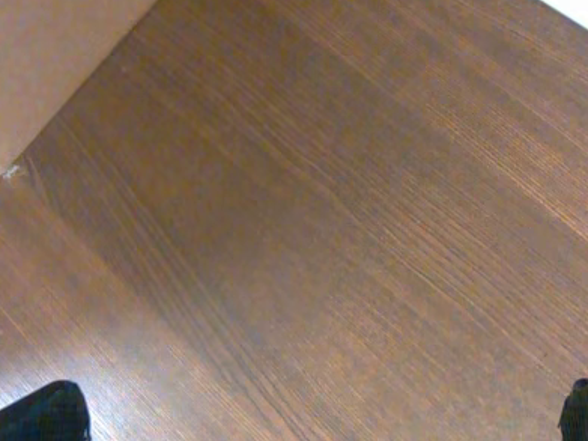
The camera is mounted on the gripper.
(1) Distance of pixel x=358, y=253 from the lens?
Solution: The distance between the lens and pixel x=358, y=253 is 0.406 m.
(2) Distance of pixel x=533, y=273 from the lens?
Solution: The distance between the lens and pixel x=533, y=273 is 0.372 m.
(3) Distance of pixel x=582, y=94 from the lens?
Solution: The distance between the lens and pixel x=582, y=94 is 0.392 m.
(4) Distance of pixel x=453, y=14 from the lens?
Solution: The distance between the lens and pixel x=453, y=14 is 0.432 m.
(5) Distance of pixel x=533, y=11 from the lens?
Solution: The distance between the lens and pixel x=533, y=11 is 0.416 m.
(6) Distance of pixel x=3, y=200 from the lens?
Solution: The distance between the lens and pixel x=3, y=200 is 0.494 m.
